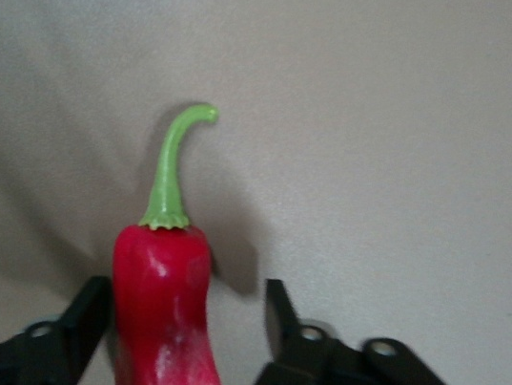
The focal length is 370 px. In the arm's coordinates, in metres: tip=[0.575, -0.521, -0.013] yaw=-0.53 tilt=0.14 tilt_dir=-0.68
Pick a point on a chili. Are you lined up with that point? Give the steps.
Chili: at (164, 308)
Spot straight below the gripper: (186, 308)
Offset right in the image ≈ -0.009 m
Offset up in the image ≈ 0.020 m
Image right, in the arm's axes = (cos(yaw), sin(yaw)) = (cos(-0.53), sin(-0.53)) = (0.863, -0.506)
Image up, in the arm's axes = (-sin(yaw), cos(yaw)) = (0.506, 0.863)
Move = offset right · image right + offset up · image up = -0.009 · (0.863, -0.506) + 0.020 · (0.506, 0.863) = (0.002, 0.022) m
Target = tip + move = (0.575, -0.521) + (0.002, 0.022) = (0.577, -0.499) m
Length of the move = √(0.002² + 0.022²) = 0.022 m
Lined up (within 0.02 m)? 0.022 ≥ 0.02, so no
